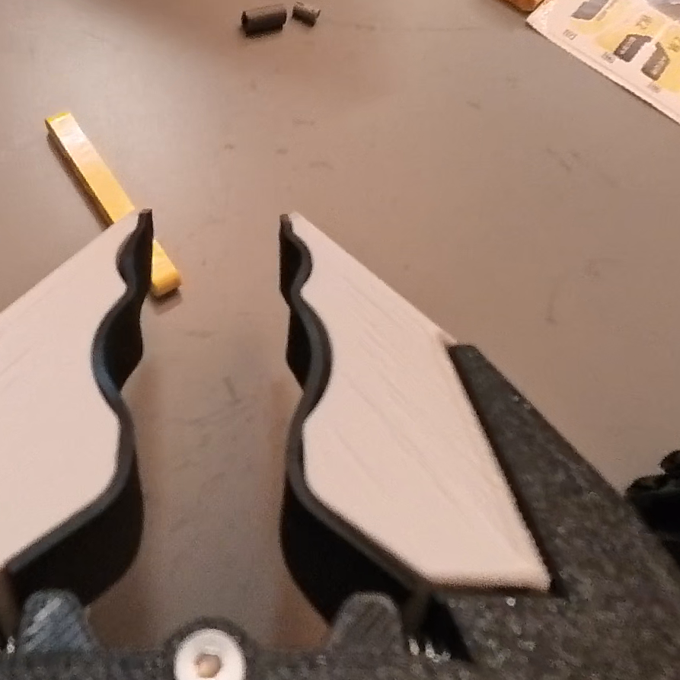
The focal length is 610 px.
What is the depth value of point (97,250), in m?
0.109
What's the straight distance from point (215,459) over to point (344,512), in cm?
9.8
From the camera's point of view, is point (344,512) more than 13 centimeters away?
no
